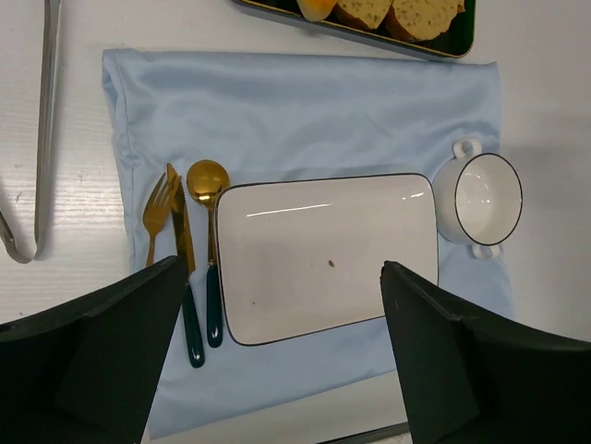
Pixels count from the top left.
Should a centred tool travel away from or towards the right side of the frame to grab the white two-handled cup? towards
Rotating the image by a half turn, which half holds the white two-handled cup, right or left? left
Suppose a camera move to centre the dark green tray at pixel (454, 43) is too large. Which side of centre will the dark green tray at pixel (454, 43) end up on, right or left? left
